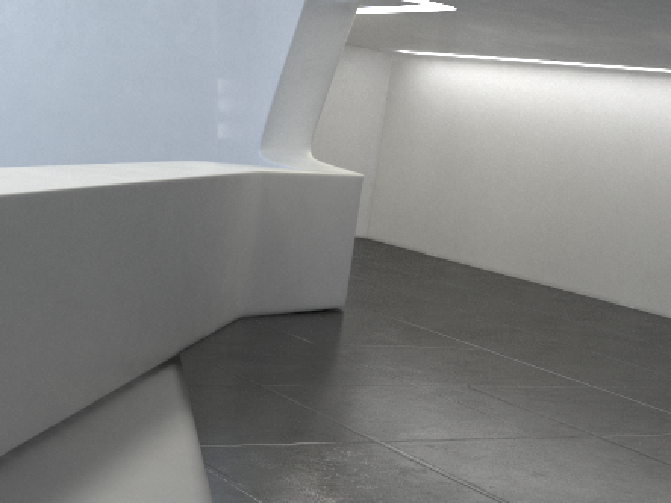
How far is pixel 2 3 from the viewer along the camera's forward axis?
2278 centimetres

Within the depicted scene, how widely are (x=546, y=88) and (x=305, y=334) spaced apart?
10559mm

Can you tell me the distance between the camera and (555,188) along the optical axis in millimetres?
23473

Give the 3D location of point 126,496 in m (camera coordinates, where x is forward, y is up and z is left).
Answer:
(8.45, -1.50, 1.29)

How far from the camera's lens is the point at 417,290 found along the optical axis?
795 inches

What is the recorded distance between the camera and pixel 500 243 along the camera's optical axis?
2452 centimetres

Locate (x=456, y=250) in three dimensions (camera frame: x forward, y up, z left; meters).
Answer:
(25.47, 0.02, -2.29)

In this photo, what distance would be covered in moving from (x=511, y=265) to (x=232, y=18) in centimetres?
743

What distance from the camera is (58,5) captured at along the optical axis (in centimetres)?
2217

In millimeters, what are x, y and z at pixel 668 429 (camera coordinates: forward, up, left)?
(12436, -1617, -3048)

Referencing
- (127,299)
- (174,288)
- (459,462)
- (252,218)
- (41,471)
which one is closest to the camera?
(41,471)

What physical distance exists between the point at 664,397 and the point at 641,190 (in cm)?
840

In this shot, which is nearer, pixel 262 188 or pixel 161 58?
pixel 262 188

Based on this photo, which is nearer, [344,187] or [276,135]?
[344,187]

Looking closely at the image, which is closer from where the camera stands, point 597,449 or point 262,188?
point 597,449

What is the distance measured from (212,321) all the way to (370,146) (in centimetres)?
1397

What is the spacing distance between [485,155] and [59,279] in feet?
54.6

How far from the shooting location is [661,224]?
21.6 meters

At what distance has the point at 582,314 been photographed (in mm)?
20161

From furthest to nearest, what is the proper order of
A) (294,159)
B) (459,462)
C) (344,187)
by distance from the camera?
(294,159) → (344,187) → (459,462)

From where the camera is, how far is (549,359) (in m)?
15.4

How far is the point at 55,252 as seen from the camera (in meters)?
8.93

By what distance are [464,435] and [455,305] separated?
8.15 metres
